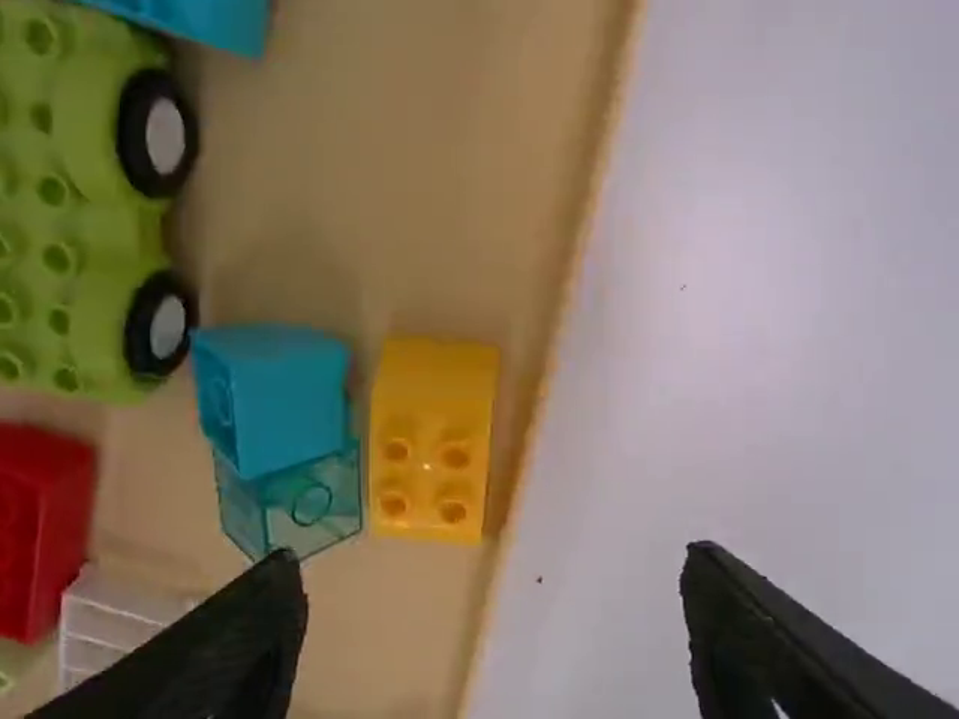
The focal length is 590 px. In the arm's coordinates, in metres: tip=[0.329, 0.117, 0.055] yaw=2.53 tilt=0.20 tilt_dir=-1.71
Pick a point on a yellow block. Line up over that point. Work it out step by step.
Yellow block: at (435, 435)
Where the gripper would land: (519, 406)
Offset right in the image ≈ -0.021 m
Offset up in the image ≈ -0.001 m
Image right, in the arm's axes = (cos(yaw), sin(yaw)) = (cos(2.53), sin(2.53)) = (-0.819, 0.574)
Image up, in the arm's axes = (-sin(yaw), cos(yaw)) = (-0.574, -0.819)
Move = offset right · image right + offset up · image up = -0.021 · (-0.819, 0.574) + (-0.001) · (-0.574, -0.819) = (0.018, -0.011) m
Goal = tip + move = (0.329, 0.117) + (0.018, -0.011) = (0.347, 0.106) m
Length of the move = √(0.018² + (-0.011)²) = 0.021 m
Lined up before moving (within 0.02 m)? 0.021 ≥ 0.02, so no
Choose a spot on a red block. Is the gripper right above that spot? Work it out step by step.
Red block: at (38, 525)
Where the gripper would land: (519, 406)
Offset right in the image ≈ -0.142 m
Offset up in the image ≈ -0.034 m
Image right, in the arm's axes = (cos(yaw), sin(yaw)) = (cos(2.53), sin(2.53)) = (-0.819, 0.574)
Image up, in the arm's axes = (-sin(yaw), cos(yaw)) = (-0.574, -0.819)
Move = offset right · image right + offset up · image up = -0.142 · (-0.819, 0.574) + (-0.034) · (-0.574, -0.819) = (0.136, -0.054) m
Goal = tip + move = (0.329, 0.117) + (0.136, -0.054) = (0.465, 0.063) m
Length of the move = √(0.136² + (-0.054)²) = 0.146 m
Lined up (within 0.02 m)? 0.146 ≥ 0.02, so no
